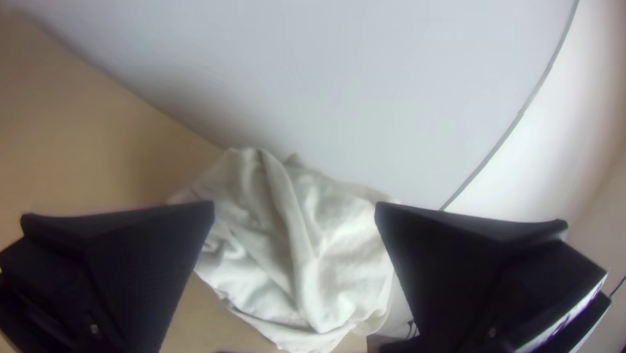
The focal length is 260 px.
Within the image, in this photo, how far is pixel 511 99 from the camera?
0.54 metres

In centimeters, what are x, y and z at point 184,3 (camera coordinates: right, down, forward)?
(-29.1, -38.4, 43.5)

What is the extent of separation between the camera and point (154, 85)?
1.794ft

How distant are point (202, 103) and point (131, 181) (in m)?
0.33

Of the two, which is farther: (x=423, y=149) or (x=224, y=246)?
(x=423, y=149)

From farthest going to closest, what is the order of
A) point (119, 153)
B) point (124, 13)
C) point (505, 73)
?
point (505, 73) → point (124, 13) → point (119, 153)

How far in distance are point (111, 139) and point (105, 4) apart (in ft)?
1.47

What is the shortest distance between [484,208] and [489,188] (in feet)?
0.29

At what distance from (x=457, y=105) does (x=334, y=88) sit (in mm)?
320

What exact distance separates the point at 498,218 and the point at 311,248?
906 millimetres

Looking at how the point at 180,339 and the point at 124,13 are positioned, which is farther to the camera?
the point at 124,13

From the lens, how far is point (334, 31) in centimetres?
48.3

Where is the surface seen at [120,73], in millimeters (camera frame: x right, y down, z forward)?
(-524, -264, 520)

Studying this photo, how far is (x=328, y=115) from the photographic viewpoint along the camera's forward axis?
591 millimetres

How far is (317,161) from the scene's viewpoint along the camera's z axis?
0.66 m

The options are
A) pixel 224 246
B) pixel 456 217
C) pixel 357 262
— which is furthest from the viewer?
pixel 357 262

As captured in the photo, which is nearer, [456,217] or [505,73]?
[456,217]

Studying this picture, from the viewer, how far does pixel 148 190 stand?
32.2 cm

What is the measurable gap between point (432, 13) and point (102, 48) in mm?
855

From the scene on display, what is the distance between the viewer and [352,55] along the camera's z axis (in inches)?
20.16

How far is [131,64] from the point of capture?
0.51m

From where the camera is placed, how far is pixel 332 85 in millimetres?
551

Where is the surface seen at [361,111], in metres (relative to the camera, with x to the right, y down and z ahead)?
(0.115, -0.150, 0.583)
